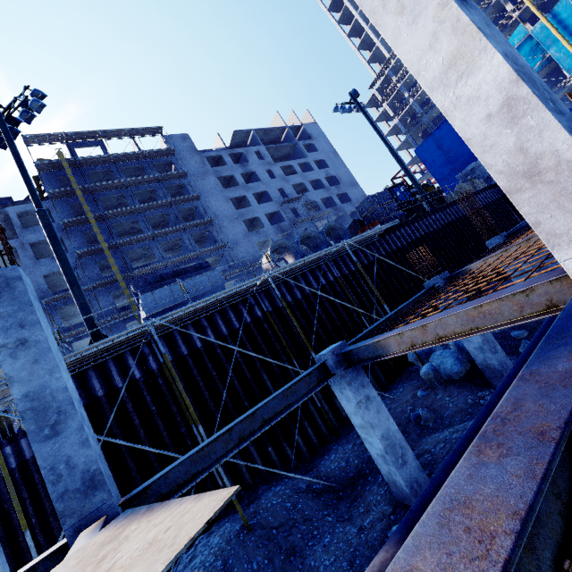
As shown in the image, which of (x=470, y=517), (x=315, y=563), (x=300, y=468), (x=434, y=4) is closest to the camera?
(x=470, y=517)

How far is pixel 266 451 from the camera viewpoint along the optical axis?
366 inches

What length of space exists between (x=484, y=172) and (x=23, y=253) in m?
45.2

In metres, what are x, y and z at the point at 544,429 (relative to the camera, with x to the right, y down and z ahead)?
(1.04, 0.58, 1.15)

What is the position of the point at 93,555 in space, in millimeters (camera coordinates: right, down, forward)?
(-1782, 2493, 2646)

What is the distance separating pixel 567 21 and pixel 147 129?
180 ft

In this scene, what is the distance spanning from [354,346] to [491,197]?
78.3 feet

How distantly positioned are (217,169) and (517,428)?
4792cm

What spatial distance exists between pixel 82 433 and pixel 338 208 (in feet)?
168

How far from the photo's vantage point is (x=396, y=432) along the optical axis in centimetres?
632

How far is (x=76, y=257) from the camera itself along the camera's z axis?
31.3 metres

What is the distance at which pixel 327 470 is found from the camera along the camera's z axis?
8.48 meters

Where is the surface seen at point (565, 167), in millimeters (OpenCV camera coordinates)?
(2428, -1029, 2486)

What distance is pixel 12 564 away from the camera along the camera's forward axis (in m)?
11.4

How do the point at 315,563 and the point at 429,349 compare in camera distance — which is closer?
the point at 315,563

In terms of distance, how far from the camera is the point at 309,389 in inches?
245

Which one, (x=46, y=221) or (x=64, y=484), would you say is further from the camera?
(x=46, y=221)

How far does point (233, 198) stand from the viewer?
44.3 m

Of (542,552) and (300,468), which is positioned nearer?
(542,552)

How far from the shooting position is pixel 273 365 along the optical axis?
10.4m

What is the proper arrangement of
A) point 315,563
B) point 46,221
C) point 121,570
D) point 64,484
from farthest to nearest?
point 46,221
point 315,563
point 64,484
point 121,570

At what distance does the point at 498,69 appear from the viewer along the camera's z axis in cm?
259

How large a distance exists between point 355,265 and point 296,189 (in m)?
41.9
